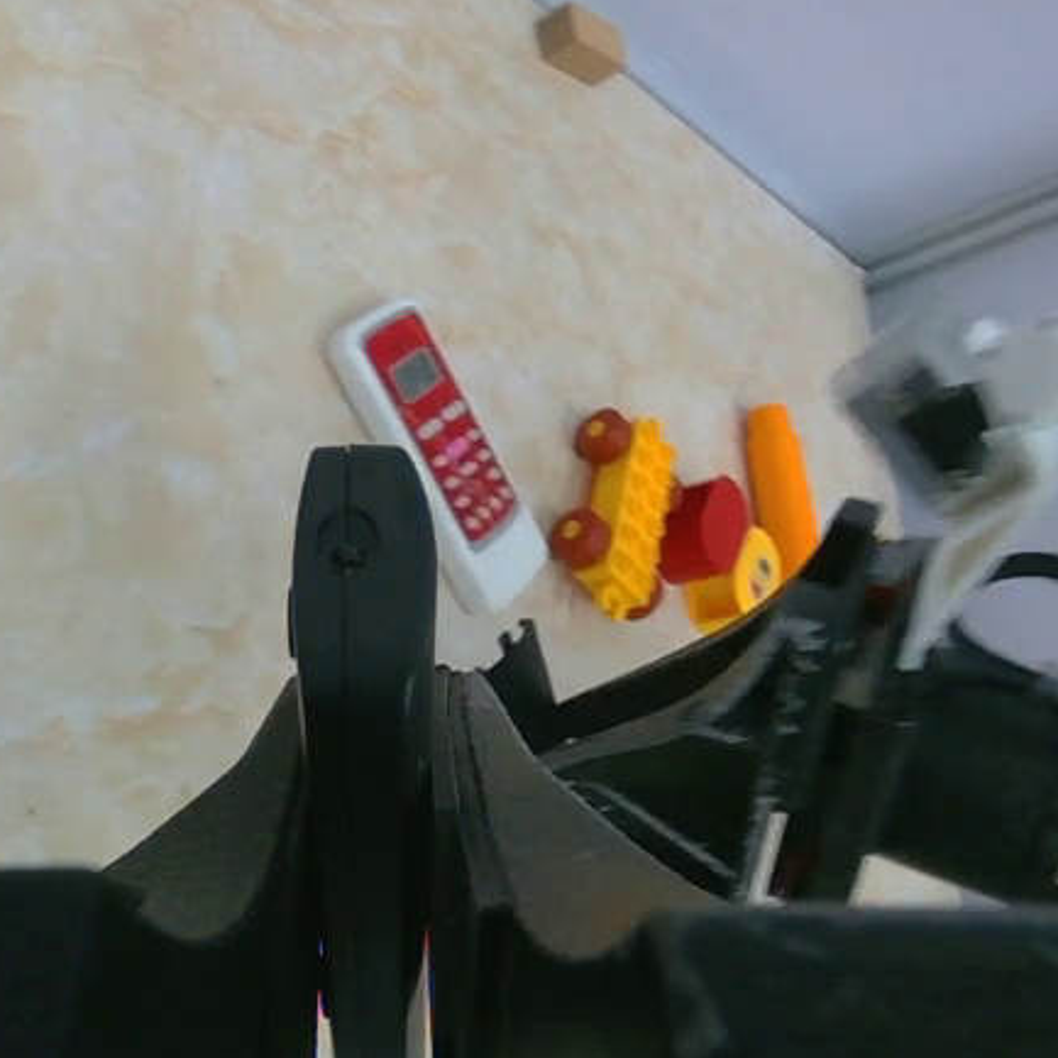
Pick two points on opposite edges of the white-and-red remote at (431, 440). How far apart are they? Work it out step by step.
Real size ≈ 13.3 cm
Edge pixels: (364, 316), (515, 595)
Size in pixels = √((515 − 364)² + (595 − 316)²) = 317 px
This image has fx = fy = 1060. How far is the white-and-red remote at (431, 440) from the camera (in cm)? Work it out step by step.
Distance from the camera = focal length × real size ÷ size in pixels = 1060 × 13.3 ÷ 317 = 44.5 cm
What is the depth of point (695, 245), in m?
0.68
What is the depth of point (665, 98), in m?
0.72
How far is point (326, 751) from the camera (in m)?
0.10
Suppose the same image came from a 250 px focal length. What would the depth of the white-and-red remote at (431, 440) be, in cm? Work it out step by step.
Distance from the camera = focal length × real size ÷ size in pixels = 250 × 13.3 ÷ 317 = 10.5 cm
